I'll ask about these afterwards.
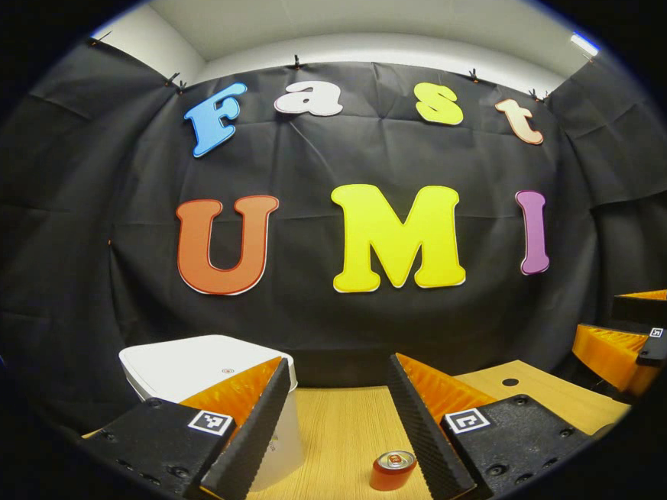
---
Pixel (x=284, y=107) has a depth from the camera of 68.8 centimetres.
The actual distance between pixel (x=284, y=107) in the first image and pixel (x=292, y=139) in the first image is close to 17.5 centimetres.
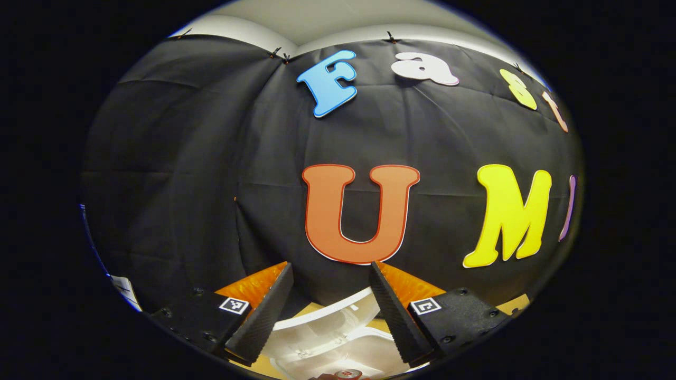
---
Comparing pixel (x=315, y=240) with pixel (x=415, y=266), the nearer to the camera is pixel (x=415, y=266).
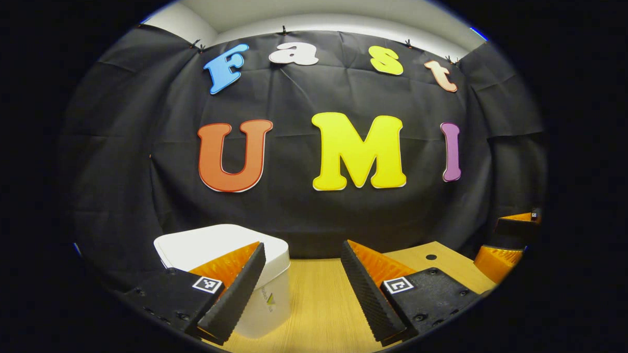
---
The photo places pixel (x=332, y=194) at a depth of 56.2 centimetres.
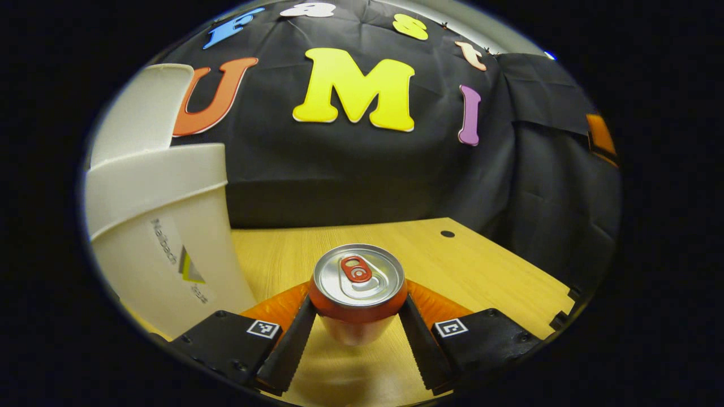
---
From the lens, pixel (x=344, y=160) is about 48.1 centimetres away.
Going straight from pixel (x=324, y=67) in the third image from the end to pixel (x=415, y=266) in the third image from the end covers 82.6 centimetres.
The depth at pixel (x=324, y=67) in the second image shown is 48.7 centimetres.
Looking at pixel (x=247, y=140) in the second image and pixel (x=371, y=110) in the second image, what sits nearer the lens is pixel (x=371, y=110) in the second image.
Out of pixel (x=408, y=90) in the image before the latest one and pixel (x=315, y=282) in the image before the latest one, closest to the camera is pixel (x=315, y=282) in the image before the latest one.
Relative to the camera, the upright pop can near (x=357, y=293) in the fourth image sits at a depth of 9.9 centimetres.
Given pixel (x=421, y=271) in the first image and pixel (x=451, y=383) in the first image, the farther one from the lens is pixel (x=421, y=271) in the first image.
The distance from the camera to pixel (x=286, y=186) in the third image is 55.8 centimetres.
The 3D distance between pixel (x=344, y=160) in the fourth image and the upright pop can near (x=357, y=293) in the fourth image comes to 43.6 centimetres.
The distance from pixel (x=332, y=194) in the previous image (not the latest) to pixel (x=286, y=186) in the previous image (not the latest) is 15.8 centimetres.
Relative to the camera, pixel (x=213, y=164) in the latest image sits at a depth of 11.8 centimetres.
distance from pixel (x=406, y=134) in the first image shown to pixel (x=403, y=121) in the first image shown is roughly 6.5 centimetres
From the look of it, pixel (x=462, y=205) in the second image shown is 32.6 centimetres from the camera.
